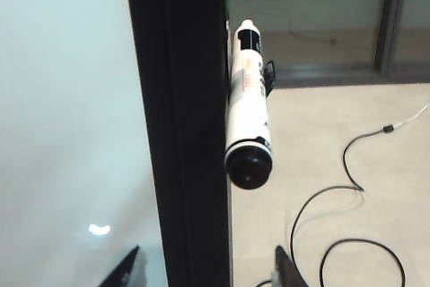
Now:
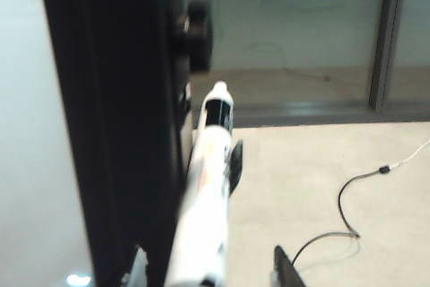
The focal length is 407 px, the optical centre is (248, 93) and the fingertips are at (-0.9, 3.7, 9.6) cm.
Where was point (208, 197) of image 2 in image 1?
[251, 94]
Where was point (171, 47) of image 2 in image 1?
out of view
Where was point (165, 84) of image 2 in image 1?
[219, 3]
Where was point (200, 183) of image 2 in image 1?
[244, 85]
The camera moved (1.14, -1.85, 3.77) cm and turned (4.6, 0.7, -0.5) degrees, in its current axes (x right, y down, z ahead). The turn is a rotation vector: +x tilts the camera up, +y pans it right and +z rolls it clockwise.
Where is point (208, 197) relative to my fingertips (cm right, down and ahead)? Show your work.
Same point in image 1: (251, 94)
Lens distortion: small
Corrected for the turn = (251, 94) rotated by (-4.6, -0.7, 0.5) degrees = (246, 127)
Disparity in y = 127 − 197 = -70 px
Pixels from centre = 127 − 93 = 34 px
Depth = (focal length × move down − pixels from centre × move ahead) / disparity = (407 × (-1.85) − 34 × 3.77) / (-70) = (-752.95 − 128.18) / (-70) = -881.13 / (-70) = 12.6 cm
Right of the camera = (x − centre x) × depth / focal length = (208 − 248) × 12.6 / 407 = -1.2 cm
Down from the camera = (y − centre y) × depth / focal length = (197 − 93) × 12.6 / 407 = 3.2 cm
Offset = (right, down, depth) − fingertips = (-1.2, 3.2, 12.6) − (-0.9, 3.7, 9.6) = (-0.3, -0.5, 3.0) cm
Would the fingertips close on that exact spot? no
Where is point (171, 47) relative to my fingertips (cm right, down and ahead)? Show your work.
Same point in image 1: out of view, so can't triangulate
Depth by eye ≈ 11.3 cm
Right of the camera = (x − centre x) × depth / focal length = (171 − 248) × 11.3 / 407 = -2.1 cm
Down from the camera = (y − centre y) × depth / focal length = (47 − 93) × 11.3 / 407 = -1.3 cm
Offset = (right, down, depth) − fingertips = (-2.1, -1.3, 11.3) − (-0.9, 3.7, 9.6) = (-1.2, -5.0, 1.7) cm
Would the fingertips close on that exact spot? no
